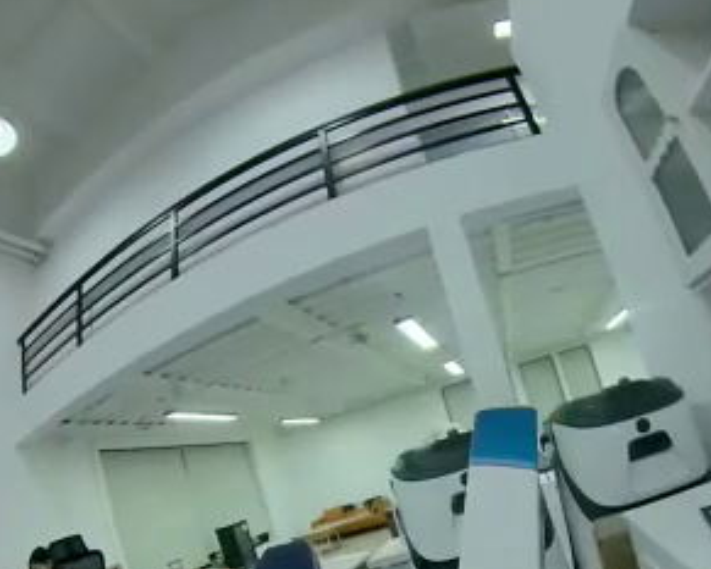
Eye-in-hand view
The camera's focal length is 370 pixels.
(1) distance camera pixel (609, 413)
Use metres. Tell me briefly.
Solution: Around 0.95 m.
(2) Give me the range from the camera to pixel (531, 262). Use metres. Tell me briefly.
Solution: Its depth is about 3.25 m.
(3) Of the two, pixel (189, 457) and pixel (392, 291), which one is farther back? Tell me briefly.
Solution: It's pixel (189, 457).
